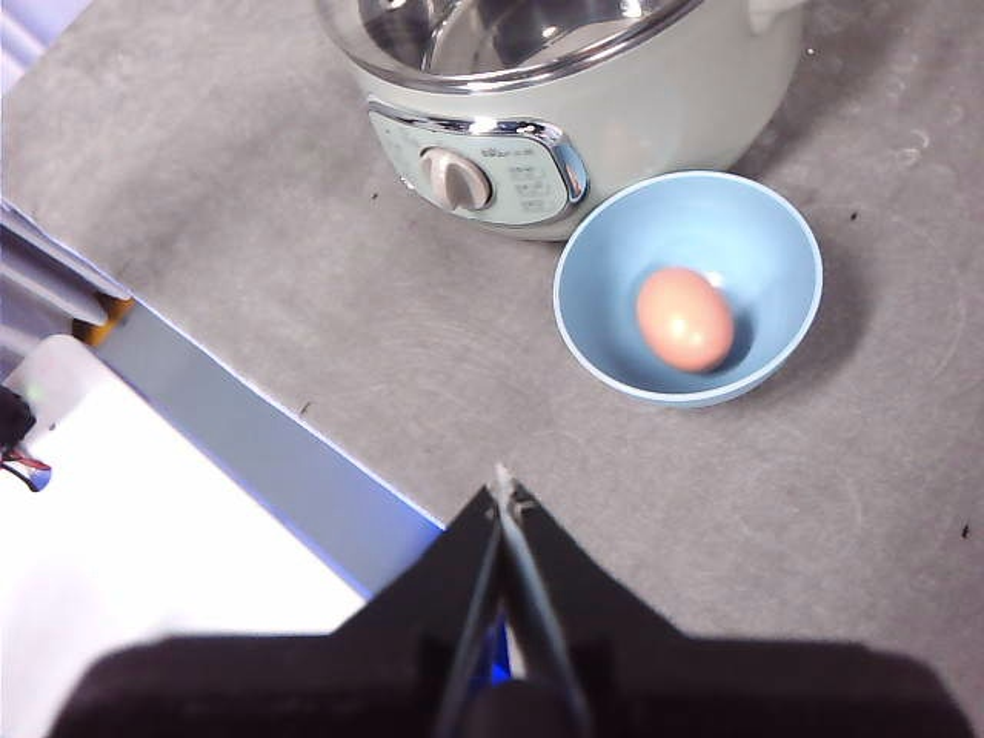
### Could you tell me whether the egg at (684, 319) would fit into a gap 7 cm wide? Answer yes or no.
yes

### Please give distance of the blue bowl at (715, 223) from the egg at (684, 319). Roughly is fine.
about 6 cm

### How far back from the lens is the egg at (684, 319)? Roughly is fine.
about 33 cm

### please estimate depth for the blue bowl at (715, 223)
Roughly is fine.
about 35 cm

